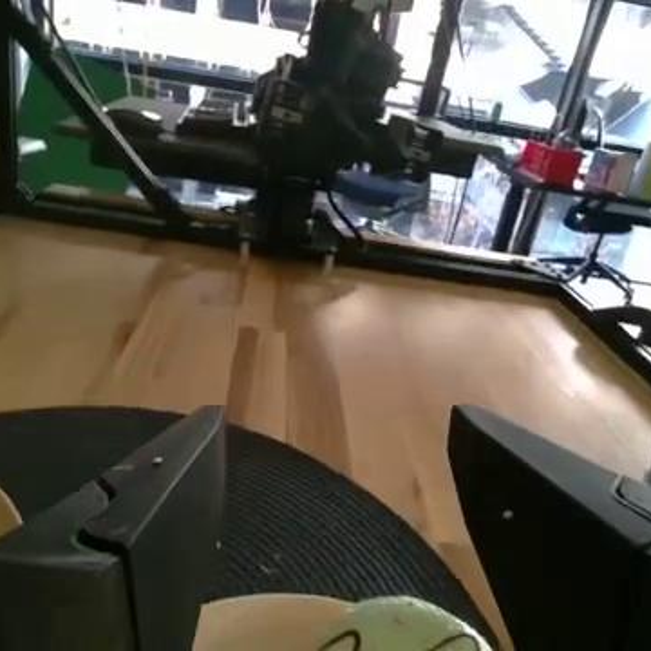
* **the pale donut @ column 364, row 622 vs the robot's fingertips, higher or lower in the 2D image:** lower
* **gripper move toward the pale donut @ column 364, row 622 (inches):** right: 0.6; down: 4.7; forward: 2.6
